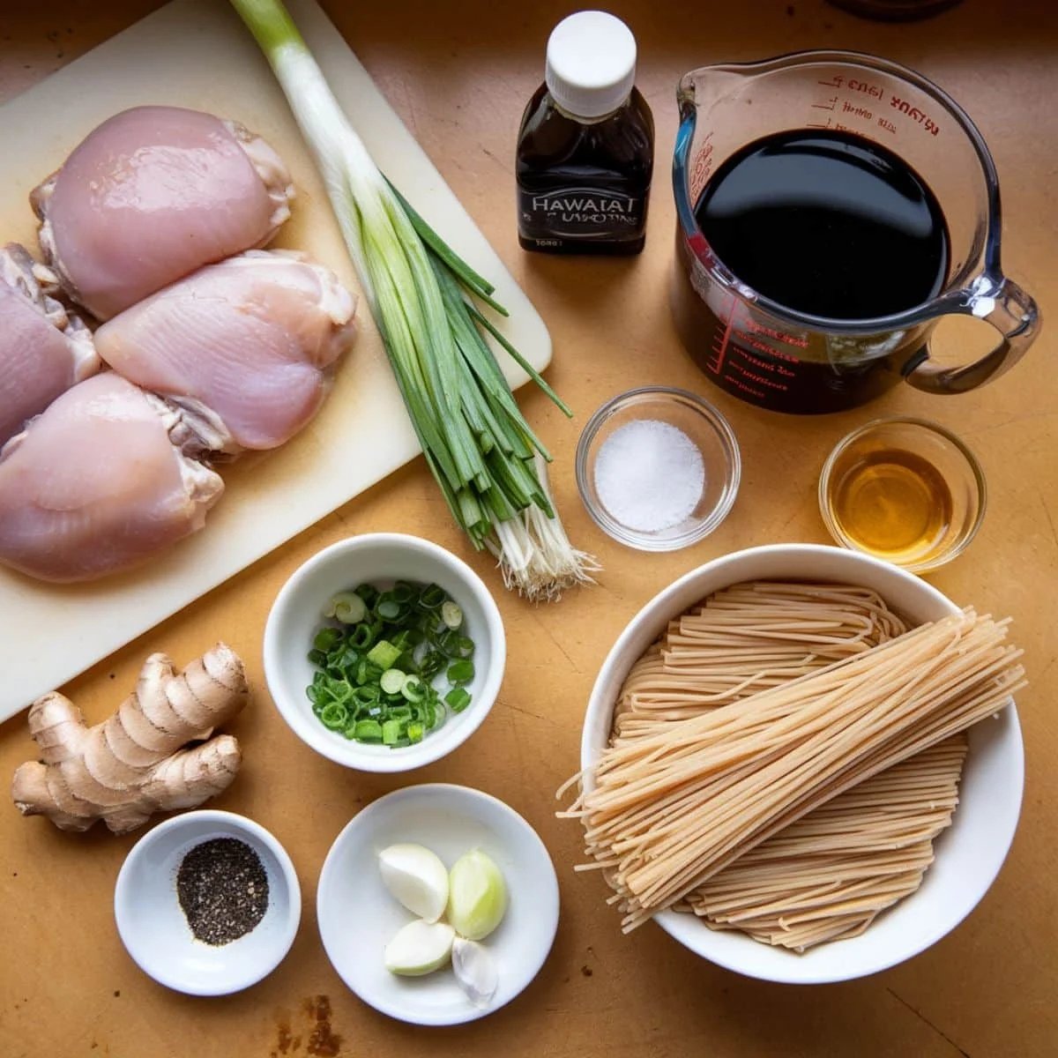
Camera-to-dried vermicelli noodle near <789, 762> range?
63.7 centimetres

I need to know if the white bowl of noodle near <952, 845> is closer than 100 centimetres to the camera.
yes

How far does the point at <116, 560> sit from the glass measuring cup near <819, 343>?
30.7 centimetres

